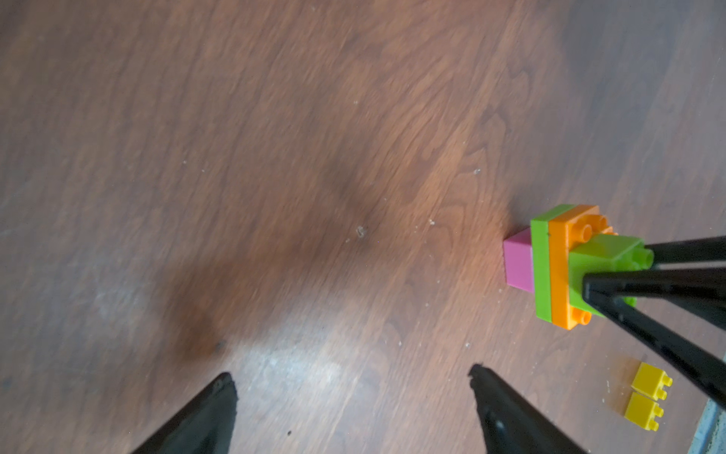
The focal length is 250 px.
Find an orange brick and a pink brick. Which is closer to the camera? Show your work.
Orange brick: at (573, 227), depth ≈ 14.0 cm
Pink brick: at (518, 244), depth ≈ 16.5 cm
Compare the depths: 14.0 < 16.5
Closer: orange brick
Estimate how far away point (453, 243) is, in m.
0.15
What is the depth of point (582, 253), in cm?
13.4
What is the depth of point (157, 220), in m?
0.09
